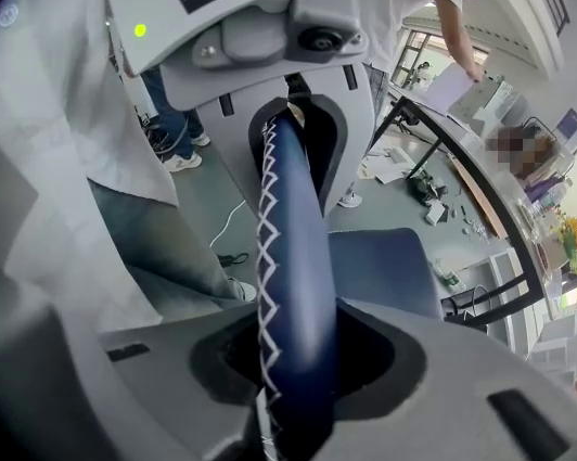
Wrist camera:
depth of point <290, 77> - 7.1 centimeters.
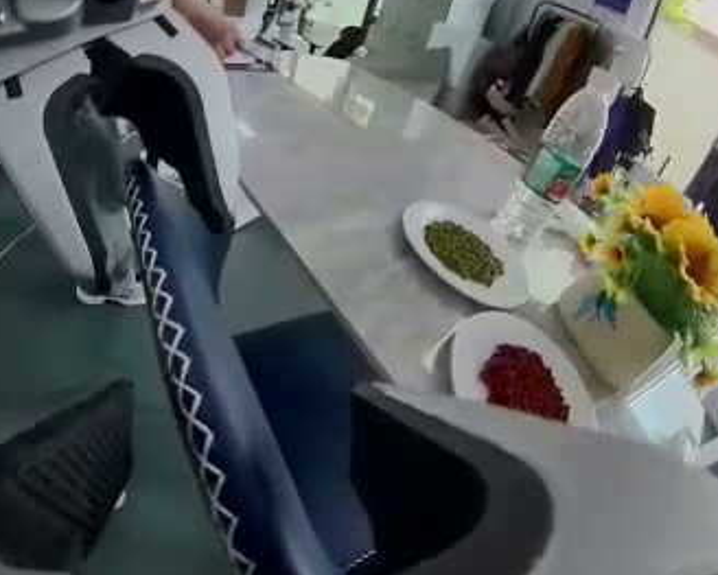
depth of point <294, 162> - 38.4 centimeters.
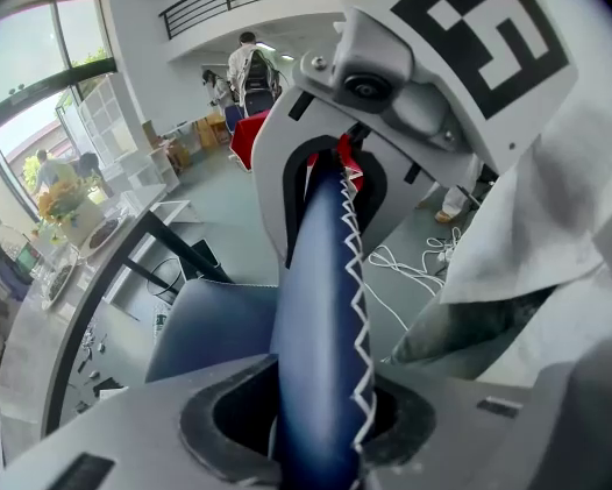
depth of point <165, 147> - 250.3 centimeters.
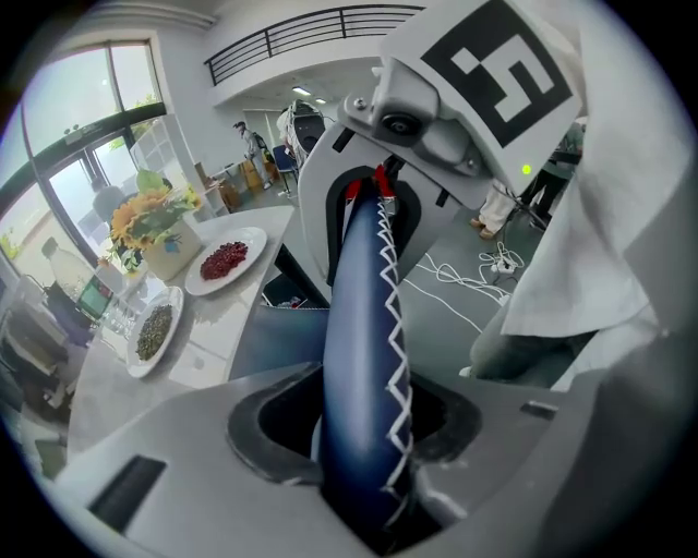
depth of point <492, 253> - 118.2 centimeters.
